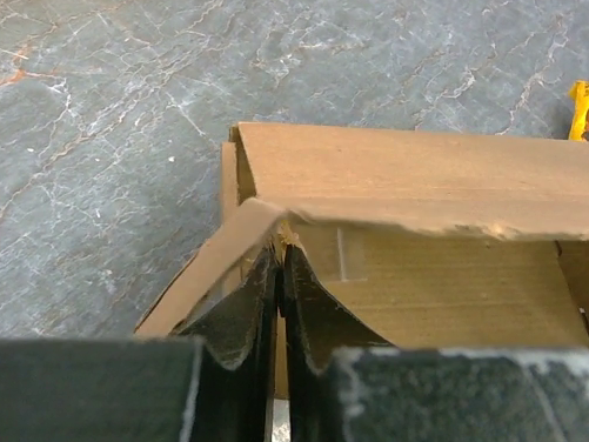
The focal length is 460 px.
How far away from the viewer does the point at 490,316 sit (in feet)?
0.733

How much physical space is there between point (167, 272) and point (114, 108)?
0.092 meters

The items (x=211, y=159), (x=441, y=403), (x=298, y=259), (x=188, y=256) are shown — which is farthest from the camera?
(x=211, y=159)

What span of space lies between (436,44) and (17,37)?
269 mm

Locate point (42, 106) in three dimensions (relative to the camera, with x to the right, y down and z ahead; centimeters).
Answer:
(-12.2, -5.6, 21.8)

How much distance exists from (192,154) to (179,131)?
0.016m

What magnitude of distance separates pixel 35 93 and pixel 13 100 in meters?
0.011

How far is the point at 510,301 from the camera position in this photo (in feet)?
0.749

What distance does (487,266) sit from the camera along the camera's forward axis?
23.1cm

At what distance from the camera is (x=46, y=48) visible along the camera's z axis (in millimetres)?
234

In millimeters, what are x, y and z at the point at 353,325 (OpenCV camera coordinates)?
(11, 20, 90)

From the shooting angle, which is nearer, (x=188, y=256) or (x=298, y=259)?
(x=298, y=259)

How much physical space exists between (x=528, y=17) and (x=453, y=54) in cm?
11.6

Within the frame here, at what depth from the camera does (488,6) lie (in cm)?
37.6

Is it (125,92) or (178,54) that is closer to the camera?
(125,92)

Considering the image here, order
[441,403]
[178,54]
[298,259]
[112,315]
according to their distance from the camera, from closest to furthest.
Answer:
[441,403] < [298,259] < [112,315] < [178,54]

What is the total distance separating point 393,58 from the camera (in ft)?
1.015

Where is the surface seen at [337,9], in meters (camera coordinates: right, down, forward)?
(0.031, -0.148, 0.318)

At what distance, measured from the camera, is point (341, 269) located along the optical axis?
0.215 m

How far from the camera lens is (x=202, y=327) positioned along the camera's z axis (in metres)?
0.087

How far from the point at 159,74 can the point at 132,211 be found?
0.281 feet

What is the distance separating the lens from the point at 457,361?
34 mm

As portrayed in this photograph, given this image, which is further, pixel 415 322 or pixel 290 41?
pixel 290 41
